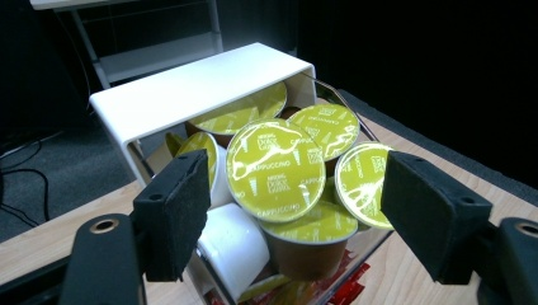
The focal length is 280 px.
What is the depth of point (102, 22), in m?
1.519
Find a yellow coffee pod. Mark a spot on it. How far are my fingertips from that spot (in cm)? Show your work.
Where the fingertips would meet: pixel (292, 170), depth ≈ 11.4 cm
Yellow coffee pod: pixel (275, 167), depth ≈ 13.7 cm
Ahead = object depth - fingertip depth = 13.7 - 11.4 = 2.3 cm
Right of the fingertips ≈ -0.6 cm
Down from the fingertips ≈ 0.0 cm
Straight-line distance = √(ahead² + right² + down²) = √(2.3² + (-0.6)² + 0.0²) = 2.4 cm
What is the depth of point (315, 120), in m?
0.182
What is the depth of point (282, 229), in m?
0.134
